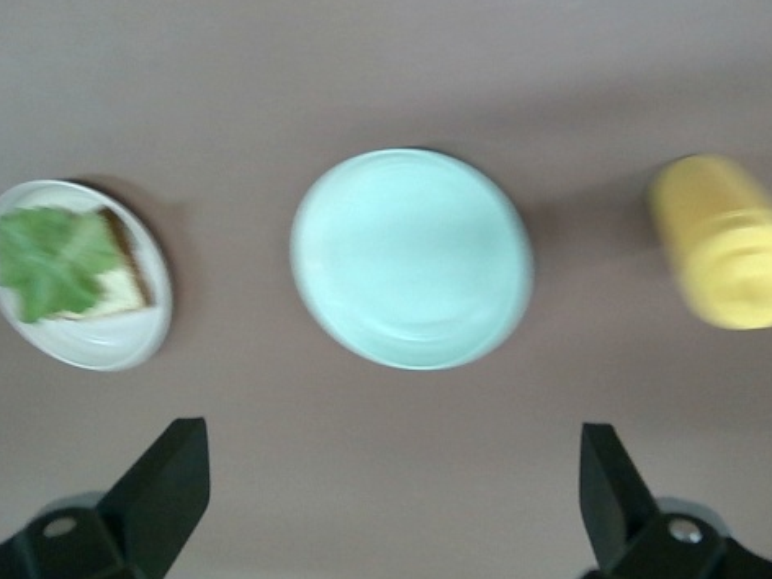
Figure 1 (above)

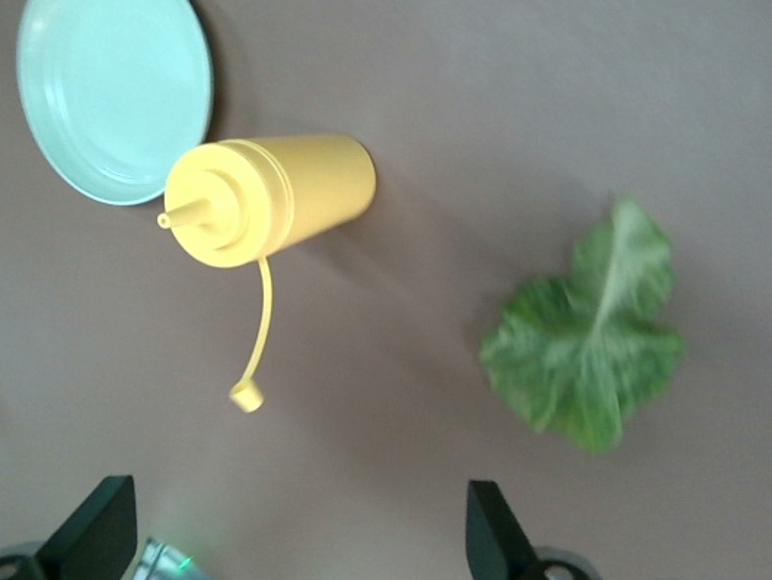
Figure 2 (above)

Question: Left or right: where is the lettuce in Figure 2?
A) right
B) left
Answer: A

